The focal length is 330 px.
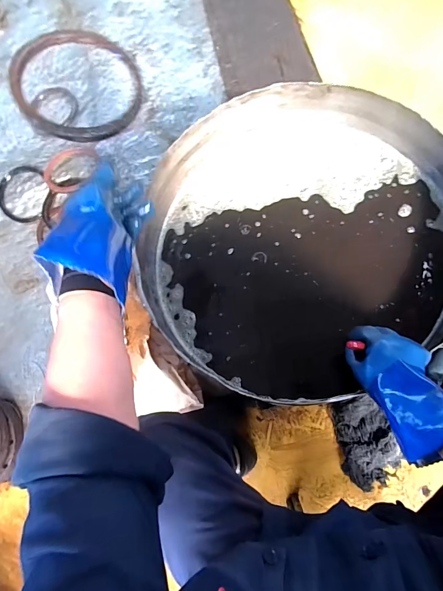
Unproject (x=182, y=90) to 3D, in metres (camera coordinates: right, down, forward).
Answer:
(-0.103, -0.592, 1.100)

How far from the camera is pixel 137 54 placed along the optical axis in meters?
1.15

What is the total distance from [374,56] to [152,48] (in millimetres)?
666

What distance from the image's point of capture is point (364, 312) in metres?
0.57

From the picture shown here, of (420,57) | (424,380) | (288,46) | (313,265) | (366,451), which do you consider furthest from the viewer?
(288,46)

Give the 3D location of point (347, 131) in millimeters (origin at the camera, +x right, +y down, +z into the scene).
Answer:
(246, -304, 665)

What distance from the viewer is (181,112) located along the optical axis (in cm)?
107.9

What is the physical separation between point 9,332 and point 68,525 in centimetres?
91.1

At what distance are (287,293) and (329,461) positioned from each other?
1.520ft

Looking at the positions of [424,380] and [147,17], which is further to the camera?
[147,17]

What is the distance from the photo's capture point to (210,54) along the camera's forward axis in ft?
3.63

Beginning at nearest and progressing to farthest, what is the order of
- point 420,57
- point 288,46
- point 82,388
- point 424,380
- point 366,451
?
point 82,388, point 424,380, point 366,451, point 420,57, point 288,46

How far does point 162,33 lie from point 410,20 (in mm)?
743

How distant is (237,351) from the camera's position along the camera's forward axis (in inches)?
23.11

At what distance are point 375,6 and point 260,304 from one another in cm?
108.0

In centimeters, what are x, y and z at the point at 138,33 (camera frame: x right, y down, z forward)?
(-24.1, -78.6, 118.0)

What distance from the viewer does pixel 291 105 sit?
2.148 ft

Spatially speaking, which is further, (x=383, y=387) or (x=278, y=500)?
(x=278, y=500)

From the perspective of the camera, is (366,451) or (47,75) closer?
(366,451)

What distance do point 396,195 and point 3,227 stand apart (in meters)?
1.04

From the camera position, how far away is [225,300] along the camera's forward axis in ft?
2.03

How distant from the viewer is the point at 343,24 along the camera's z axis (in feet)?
3.61

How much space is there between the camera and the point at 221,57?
1104 millimetres
